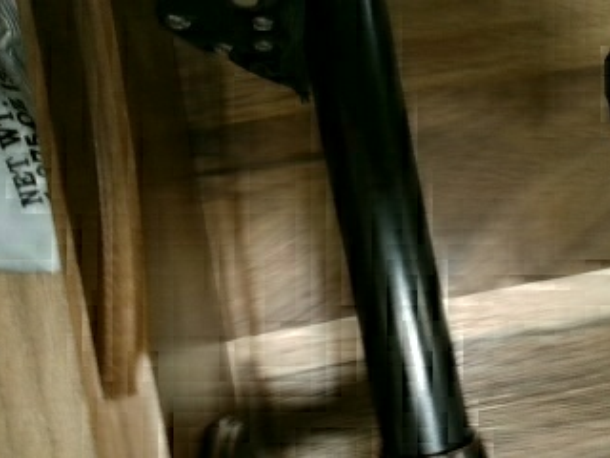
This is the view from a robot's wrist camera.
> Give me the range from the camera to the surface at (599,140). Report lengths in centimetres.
Roughly 20.6cm.
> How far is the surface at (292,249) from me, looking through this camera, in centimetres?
20.2cm.
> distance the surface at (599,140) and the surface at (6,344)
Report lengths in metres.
My estimate is 0.223m.
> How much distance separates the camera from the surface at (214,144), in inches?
It's 8.0in away.
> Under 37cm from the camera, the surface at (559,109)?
Yes.
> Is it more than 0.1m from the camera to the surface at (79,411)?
Yes.
